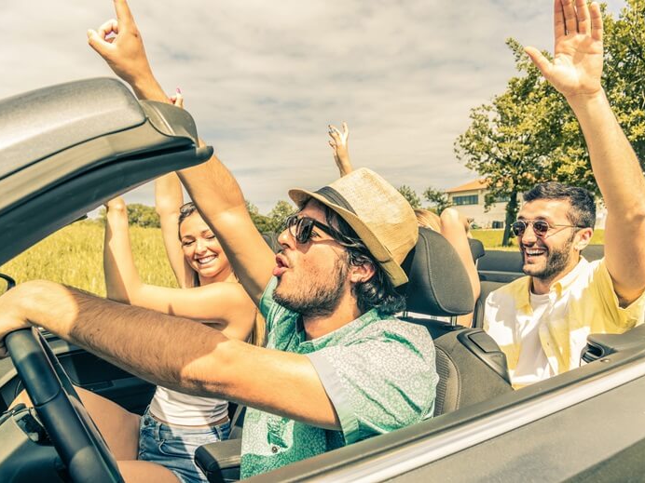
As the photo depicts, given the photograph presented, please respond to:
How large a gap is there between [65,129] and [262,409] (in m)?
0.81

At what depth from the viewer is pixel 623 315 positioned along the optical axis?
229 centimetres

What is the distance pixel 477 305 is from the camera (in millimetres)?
3548

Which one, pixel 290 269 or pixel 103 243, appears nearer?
pixel 290 269

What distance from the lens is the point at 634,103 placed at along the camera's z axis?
19.9 meters

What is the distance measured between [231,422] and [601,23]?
227 cm

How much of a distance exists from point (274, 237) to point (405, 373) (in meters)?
2.04

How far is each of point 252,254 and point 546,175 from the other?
25.9m

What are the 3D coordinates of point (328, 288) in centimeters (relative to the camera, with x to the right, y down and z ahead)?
(2, 16, 189)

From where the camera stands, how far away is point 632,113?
19.2 meters

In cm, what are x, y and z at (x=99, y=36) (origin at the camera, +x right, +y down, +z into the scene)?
(-65, -60, 165)

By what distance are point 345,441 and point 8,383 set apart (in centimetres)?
196

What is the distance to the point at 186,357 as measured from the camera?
121 centimetres

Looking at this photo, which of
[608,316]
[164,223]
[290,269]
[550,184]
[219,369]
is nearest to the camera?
[219,369]

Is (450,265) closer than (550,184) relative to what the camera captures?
Yes

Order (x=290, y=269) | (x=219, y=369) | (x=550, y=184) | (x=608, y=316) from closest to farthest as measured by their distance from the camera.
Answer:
(x=219, y=369), (x=290, y=269), (x=608, y=316), (x=550, y=184)

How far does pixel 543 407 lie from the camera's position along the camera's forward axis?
4.13 ft

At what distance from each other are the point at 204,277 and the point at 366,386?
1680 millimetres

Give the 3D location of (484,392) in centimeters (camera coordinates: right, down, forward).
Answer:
(51, 48, 178)

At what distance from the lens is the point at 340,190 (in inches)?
77.7

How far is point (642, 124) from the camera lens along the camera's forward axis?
1892 cm

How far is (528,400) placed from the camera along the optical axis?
4.18 ft

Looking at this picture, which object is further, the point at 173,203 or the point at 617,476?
the point at 173,203
